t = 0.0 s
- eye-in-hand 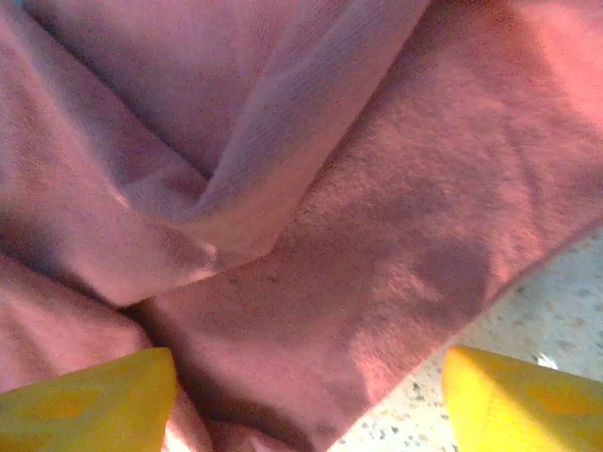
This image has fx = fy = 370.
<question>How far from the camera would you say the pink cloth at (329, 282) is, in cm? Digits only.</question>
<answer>10.0</answer>
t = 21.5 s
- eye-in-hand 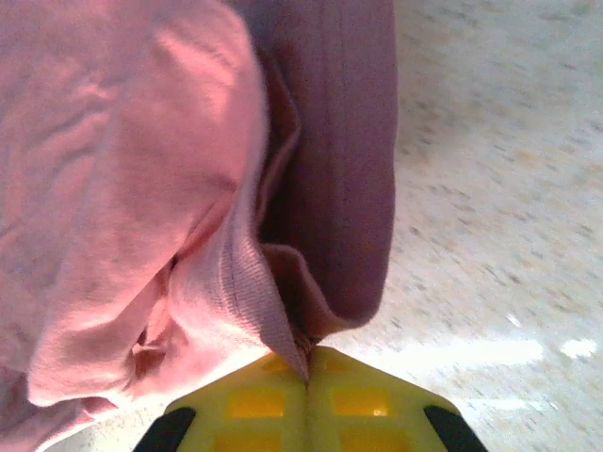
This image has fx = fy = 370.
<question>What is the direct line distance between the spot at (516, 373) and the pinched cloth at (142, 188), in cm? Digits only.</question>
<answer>17.5</answer>
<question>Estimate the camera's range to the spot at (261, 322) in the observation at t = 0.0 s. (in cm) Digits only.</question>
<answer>10.7</answer>
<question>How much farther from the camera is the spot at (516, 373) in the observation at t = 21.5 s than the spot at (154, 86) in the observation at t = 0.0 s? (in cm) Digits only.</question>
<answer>4.5</answer>
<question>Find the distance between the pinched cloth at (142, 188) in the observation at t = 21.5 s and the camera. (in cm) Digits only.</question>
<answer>16.5</answer>
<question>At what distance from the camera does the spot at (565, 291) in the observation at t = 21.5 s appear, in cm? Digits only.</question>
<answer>13.0</answer>
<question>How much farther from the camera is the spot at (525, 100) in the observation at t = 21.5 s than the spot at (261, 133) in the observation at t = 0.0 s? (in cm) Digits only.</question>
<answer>4.3</answer>
